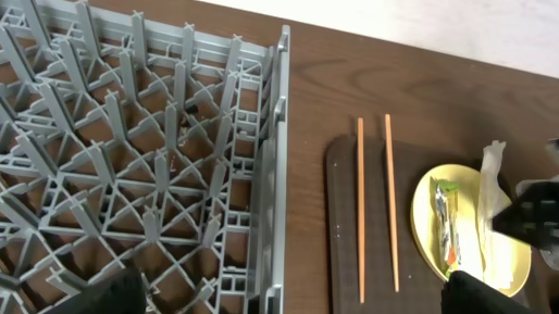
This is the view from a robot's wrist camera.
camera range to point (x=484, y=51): 0.646 m.
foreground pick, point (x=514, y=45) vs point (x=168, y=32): Point (x=168, y=32).
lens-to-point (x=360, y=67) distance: 0.567 m.
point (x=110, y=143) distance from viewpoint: 0.383 m.
